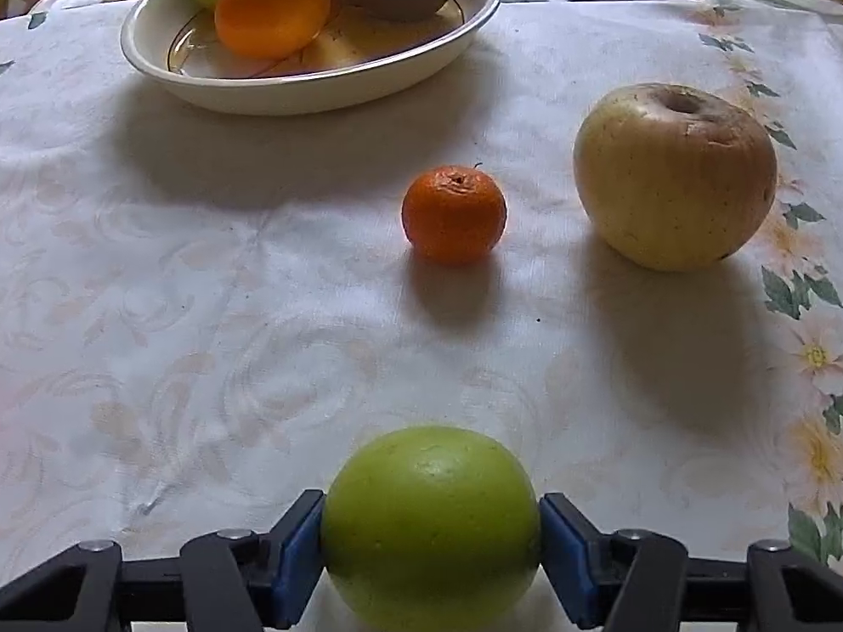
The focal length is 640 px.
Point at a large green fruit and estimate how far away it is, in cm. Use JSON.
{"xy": [432, 516], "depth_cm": 11.3}
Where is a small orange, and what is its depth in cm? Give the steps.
Pixel: (451, 206)
Edges: (401, 215), (506, 215)
Size in the image = 506 - 401 = 105 px
True size ≈ 3.5 cm
Distance = focal length · true size / size in the image = 640 · 3.5 / 105 = 21.3 cm
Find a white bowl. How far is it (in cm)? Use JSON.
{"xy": [158, 18], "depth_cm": 28.7}
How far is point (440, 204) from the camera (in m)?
0.202
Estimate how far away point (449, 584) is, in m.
0.112
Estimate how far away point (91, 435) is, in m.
0.183
